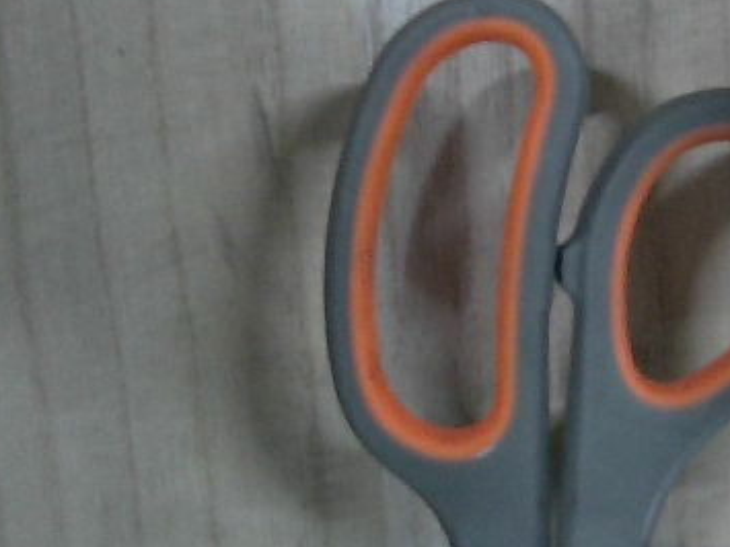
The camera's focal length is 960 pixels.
Operator: Next, the distance between the spot at <611, 235> and the spot at <626, 89>. (Unit: inches)
Robot: 1.5 inches
Operator: Next, the distance between the spot at <634, 500> and the spot at <404, 264>. (Unit: inches)
Robot: 2.2 inches
Operator: Next, the distance between the spot at <75, 406> and the spot at <161, 436>. (Unit: inches)
Robot: 0.6 inches
